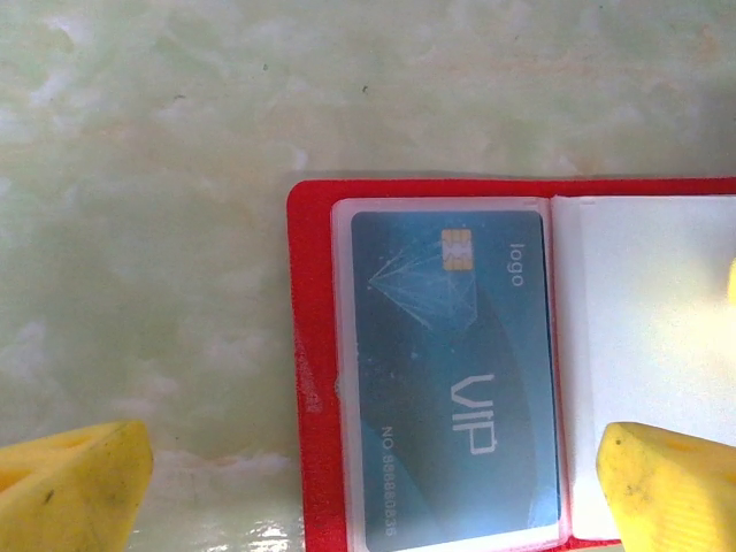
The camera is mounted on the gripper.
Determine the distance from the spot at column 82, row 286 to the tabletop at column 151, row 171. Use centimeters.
~3.4 centimeters

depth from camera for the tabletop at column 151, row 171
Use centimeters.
~11.9 centimeters

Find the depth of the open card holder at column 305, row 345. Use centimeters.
~11.8 centimeters

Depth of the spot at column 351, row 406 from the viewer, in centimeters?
~11.5 centimeters

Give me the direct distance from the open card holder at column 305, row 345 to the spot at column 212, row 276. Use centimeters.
~3.1 centimeters

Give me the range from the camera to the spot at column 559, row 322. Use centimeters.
~12.7 centimeters

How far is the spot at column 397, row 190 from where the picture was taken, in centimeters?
~12.4 centimeters

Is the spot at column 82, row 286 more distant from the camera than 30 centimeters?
Nope

